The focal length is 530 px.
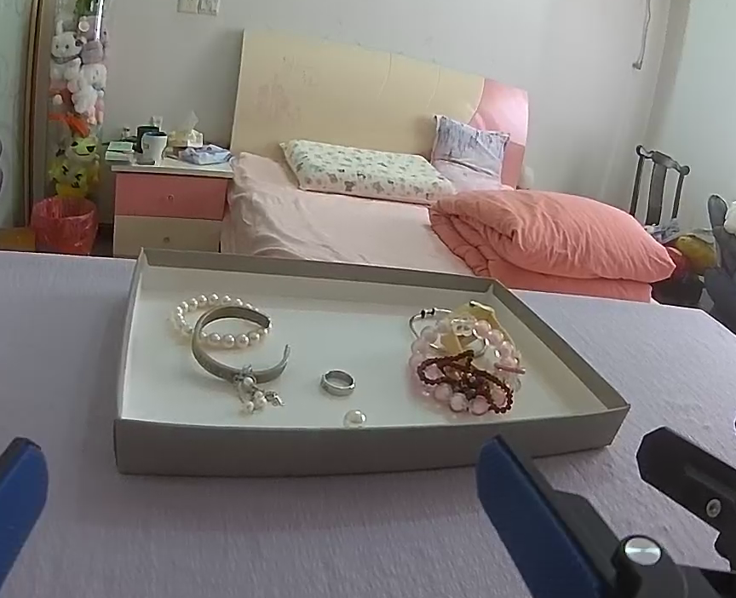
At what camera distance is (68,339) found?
0.306 meters

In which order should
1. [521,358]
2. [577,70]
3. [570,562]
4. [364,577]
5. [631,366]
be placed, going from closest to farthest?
[570,562]
[364,577]
[521,358]
[631,366]
[577,70]

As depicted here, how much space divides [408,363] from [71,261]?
299 millimetres

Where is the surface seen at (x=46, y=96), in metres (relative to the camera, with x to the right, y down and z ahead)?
(-1.278, -0.849, 1.730)

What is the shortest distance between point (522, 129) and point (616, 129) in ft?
2.802

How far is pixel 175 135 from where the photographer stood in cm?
196.1

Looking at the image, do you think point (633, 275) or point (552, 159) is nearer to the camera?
point (633, 275)

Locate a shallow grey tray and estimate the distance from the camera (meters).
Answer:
[351, 454], 0.257 meters

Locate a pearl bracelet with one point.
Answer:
[198,307]

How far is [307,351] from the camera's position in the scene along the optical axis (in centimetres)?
36.7

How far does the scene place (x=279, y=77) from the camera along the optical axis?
2.081 metres

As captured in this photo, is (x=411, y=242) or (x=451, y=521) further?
(x=411, y=242)

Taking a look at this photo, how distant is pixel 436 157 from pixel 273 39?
915 millimetres

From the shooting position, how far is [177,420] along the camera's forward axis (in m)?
0.268

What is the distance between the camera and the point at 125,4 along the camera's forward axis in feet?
5.772

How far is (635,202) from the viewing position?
2652mm

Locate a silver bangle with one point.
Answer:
(240,364)

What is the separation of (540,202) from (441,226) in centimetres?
36.7

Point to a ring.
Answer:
(336, 382)

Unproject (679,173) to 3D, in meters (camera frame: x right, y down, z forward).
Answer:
(1.880, -0.714, 2.640)

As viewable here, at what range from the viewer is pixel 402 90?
2.300 m
